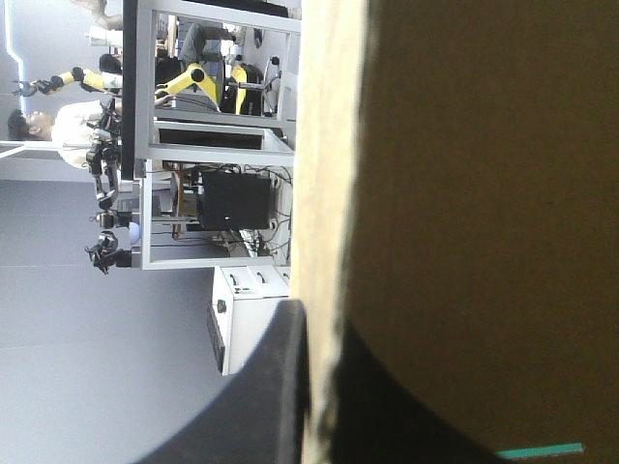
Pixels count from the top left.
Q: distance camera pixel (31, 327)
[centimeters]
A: ~264.2 centimeters
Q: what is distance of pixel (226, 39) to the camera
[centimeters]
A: ~369.6 centimeters
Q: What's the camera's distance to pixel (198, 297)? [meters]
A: ~3.152 meters
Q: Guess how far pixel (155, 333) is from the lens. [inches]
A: ~109.5 inches
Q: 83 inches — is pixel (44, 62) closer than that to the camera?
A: No
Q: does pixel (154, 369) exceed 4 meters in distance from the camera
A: No
